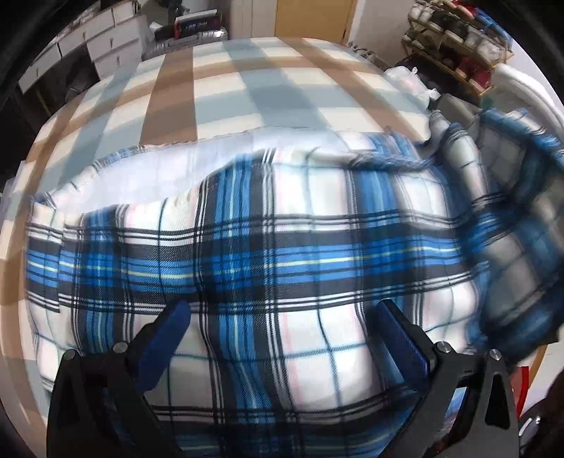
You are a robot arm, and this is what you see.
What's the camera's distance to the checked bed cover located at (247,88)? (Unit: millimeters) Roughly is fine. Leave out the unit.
203
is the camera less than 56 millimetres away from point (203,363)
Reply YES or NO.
NO
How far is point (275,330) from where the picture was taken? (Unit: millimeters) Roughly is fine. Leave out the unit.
95
